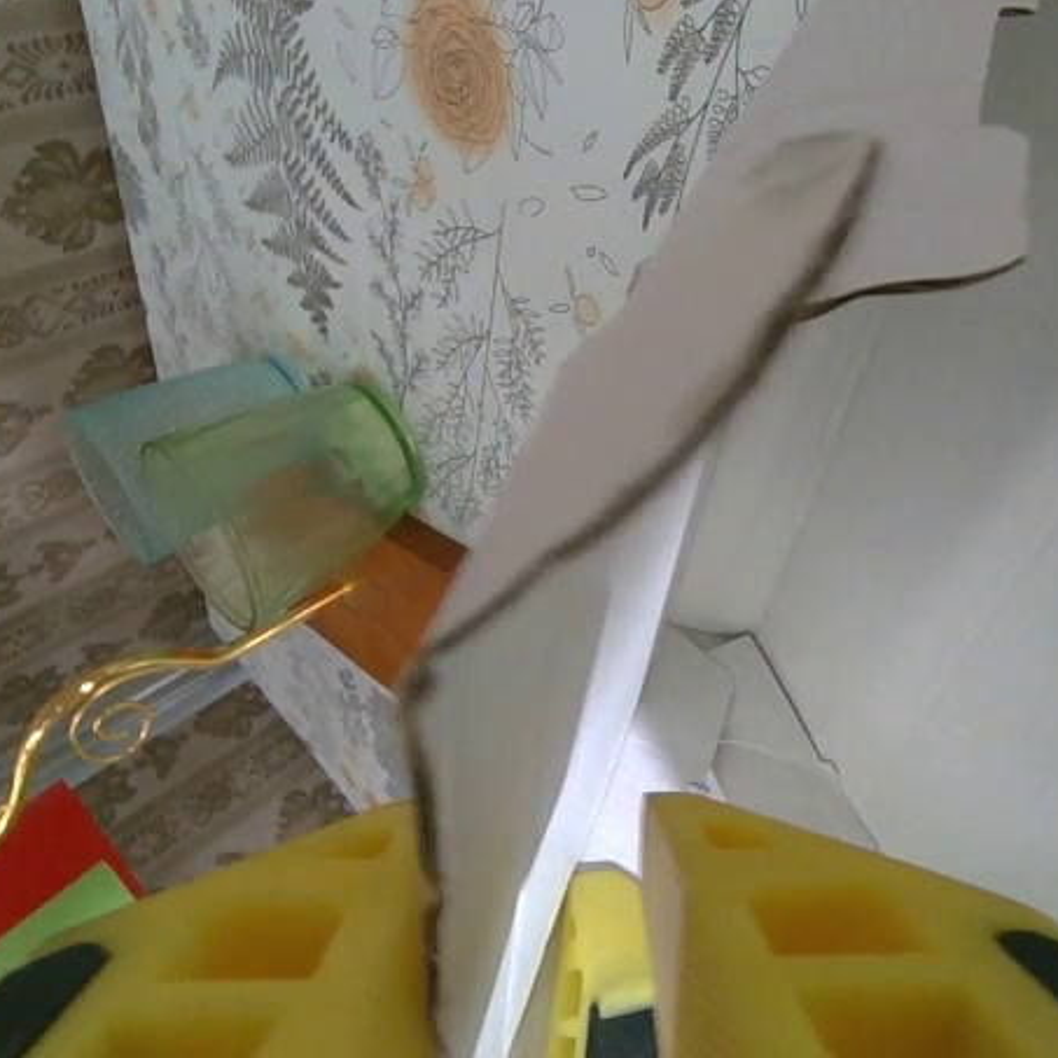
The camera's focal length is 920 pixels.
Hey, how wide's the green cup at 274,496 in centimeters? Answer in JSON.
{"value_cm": 7.2}
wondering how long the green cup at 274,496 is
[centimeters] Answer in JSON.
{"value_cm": 10.8}
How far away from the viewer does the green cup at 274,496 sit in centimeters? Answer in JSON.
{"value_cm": 33.4}
